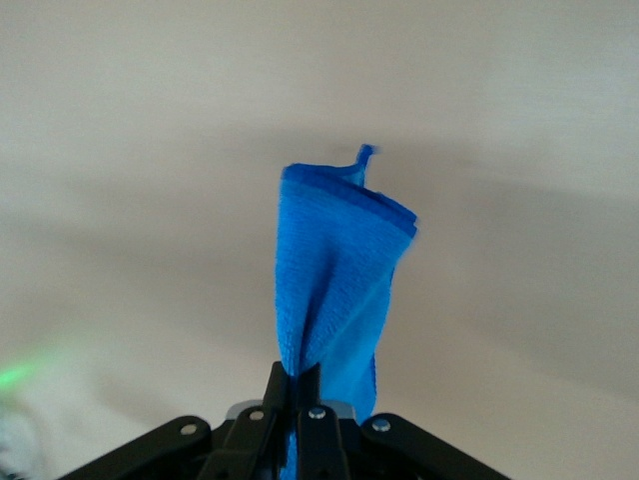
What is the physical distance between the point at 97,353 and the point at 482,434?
1.916ft

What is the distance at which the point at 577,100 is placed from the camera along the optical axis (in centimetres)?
29.0

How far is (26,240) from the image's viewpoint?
62.5 cm

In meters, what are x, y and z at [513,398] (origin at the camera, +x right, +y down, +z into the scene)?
(0.185, 0.152, 0.371)

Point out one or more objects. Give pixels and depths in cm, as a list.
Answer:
- towel (335, 285): 14.5 cm

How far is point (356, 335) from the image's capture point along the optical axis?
15.3cm

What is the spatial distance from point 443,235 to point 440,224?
1.1 cm

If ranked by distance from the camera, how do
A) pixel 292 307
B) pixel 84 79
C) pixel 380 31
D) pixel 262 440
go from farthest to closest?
pixel 84 79, pixel 380 31, pixel 292 307, pixel 262 440

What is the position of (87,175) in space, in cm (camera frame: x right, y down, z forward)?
(-32.1, -9.0, 52.4)

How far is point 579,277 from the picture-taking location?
0.32 metres

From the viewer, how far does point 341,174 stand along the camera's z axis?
0.503 ft

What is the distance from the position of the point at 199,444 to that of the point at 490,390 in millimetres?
349

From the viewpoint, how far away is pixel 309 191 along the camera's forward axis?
145mm

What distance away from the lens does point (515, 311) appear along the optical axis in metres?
0.35

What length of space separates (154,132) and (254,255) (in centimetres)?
19.0

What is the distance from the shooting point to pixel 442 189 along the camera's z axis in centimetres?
34.6

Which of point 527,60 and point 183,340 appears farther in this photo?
point 183,340

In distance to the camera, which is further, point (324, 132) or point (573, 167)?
point (324, 132)
